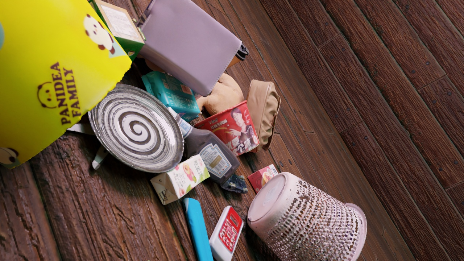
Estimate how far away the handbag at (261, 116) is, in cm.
94.7
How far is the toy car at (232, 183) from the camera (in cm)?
77.0
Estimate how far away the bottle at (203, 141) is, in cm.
68.8
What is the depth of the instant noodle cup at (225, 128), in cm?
78.7
